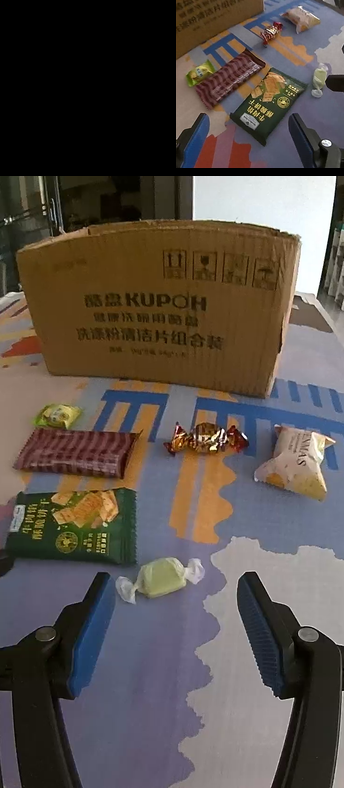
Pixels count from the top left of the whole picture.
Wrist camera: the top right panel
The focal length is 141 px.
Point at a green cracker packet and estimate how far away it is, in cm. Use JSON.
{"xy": [269, 101], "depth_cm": 15.2}
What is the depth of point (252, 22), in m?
0.25
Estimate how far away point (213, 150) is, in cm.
14.1
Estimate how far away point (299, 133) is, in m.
0.09
